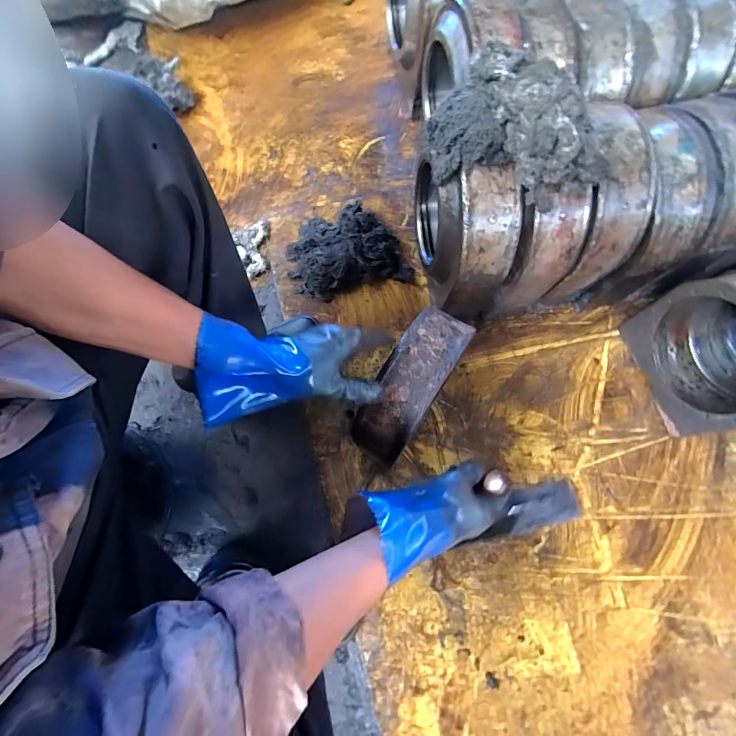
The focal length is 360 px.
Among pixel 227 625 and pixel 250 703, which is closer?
pixel 250 703

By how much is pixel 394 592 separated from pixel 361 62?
130.3 centimetres

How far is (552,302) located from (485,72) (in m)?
0.44

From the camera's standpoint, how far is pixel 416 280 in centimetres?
80.7

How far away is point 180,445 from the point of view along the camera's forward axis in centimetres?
70.9

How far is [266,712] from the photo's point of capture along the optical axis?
0.24 m

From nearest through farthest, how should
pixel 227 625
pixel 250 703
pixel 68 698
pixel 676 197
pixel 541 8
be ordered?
pixel 68 698 → pixel 250 703 → pixel 227 625 → pixel 676 197 → pixel 541 8

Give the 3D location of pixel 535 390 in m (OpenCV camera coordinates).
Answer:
(0.340, 0.046, 0.740)

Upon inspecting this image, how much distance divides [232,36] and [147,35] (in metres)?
0.22

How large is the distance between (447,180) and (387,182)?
414 millimetres

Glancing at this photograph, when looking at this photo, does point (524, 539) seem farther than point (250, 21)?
No

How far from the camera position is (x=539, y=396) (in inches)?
29.02

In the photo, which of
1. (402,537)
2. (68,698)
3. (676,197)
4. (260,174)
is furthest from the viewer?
(260,174)

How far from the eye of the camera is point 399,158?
928 millimetres

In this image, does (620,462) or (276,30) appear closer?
(620,462)

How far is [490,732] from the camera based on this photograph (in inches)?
22.55

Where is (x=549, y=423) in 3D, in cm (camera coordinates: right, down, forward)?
(35.7, 10.9, 72.0)

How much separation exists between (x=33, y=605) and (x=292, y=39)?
132.9 cm

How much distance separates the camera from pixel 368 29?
1037 mm

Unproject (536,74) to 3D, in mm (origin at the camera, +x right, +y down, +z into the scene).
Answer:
(205, -356, 442)

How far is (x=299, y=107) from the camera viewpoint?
95.5 centimetres

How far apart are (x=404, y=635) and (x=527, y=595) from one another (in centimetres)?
22.1

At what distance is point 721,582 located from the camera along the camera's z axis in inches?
24.91
